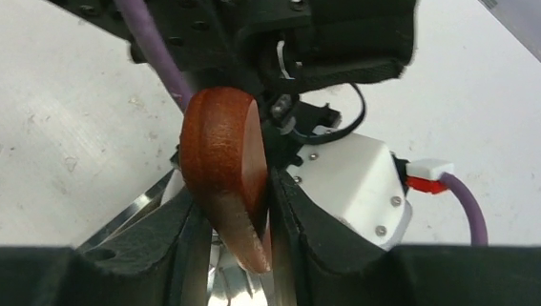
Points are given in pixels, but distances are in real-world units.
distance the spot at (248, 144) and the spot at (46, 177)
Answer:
about 30.2 centimeters
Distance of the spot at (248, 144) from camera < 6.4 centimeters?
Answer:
no
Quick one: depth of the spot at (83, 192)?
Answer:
about 34.9 centimeters
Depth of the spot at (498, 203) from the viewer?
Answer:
about 49.1 centimeters
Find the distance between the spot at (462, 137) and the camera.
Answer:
about 50.4 centimeters
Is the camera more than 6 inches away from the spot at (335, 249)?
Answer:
no
